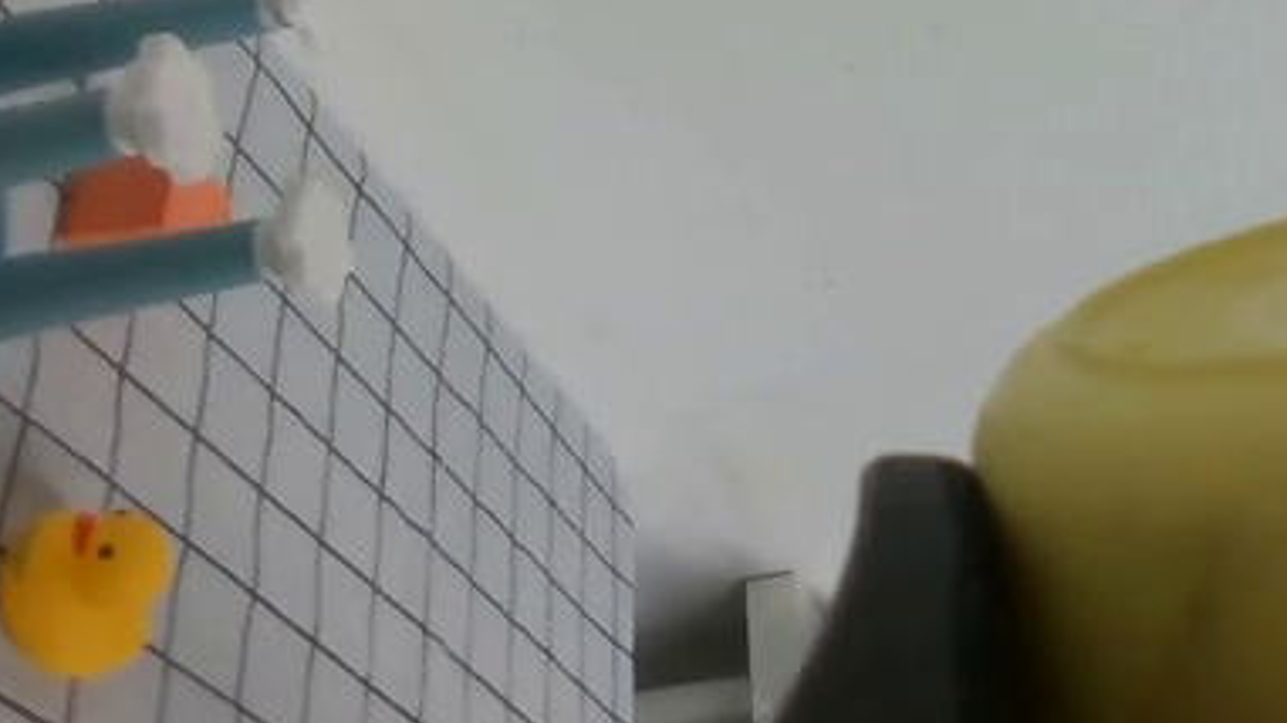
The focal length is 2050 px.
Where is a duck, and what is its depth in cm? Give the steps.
Position in the image: (79, 586)
Opposite edges: (86, 511), (86, 677)
Apparent size = 677 - 511 = 166 px
True size: about 5.2 cm
Depth = focal length * true size / apparent size = 2050 * 5.2 / 166 = 64.2 cm
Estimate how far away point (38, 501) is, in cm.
66.5
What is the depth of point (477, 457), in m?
1.03
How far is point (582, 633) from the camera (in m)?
1.13
